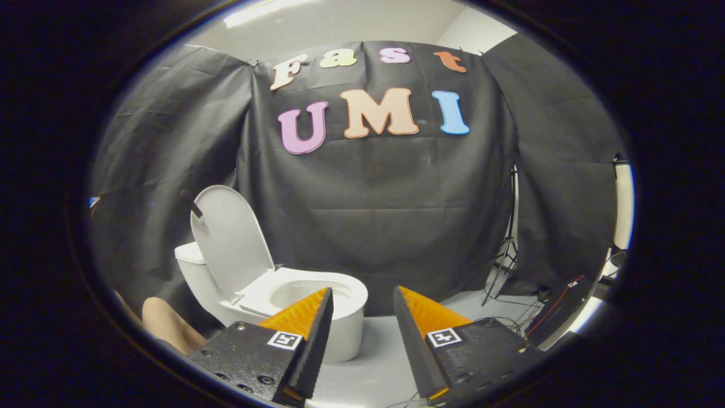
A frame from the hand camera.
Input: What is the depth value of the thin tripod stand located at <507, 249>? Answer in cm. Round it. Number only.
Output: 63
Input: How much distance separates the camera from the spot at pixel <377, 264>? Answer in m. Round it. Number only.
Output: 0.64
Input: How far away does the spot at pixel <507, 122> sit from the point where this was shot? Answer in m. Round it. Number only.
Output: 0.49
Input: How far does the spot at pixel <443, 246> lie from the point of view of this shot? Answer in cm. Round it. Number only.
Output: 61
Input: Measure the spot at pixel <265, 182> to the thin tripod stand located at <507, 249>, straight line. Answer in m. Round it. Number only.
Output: 1.05
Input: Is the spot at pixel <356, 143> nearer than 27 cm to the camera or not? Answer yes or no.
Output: No
